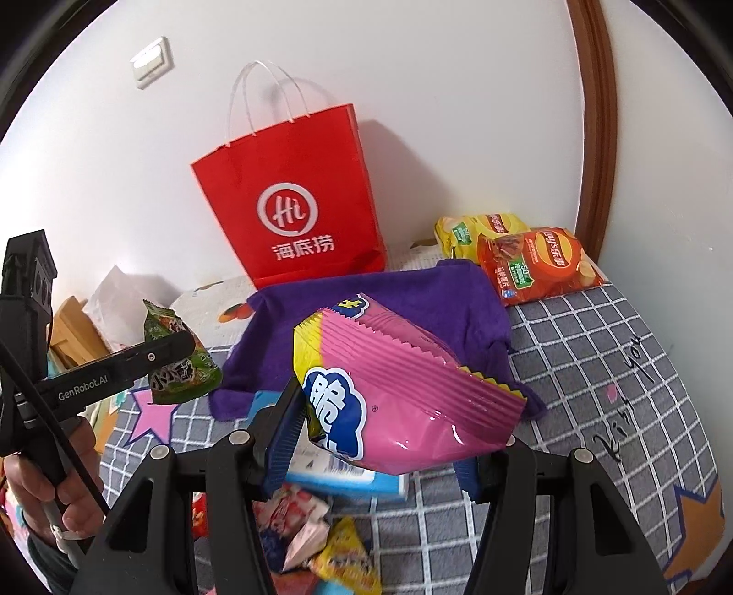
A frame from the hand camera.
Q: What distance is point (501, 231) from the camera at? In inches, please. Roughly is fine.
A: Around 16 in.
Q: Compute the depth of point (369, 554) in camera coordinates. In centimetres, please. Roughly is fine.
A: Around 18 cm.
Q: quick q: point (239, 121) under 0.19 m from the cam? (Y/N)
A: N.
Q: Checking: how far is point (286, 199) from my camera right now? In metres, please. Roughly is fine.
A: Around 0.34 m.
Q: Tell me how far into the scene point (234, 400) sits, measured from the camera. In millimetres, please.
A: Around 297 mm.
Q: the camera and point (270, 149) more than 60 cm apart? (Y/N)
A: N.
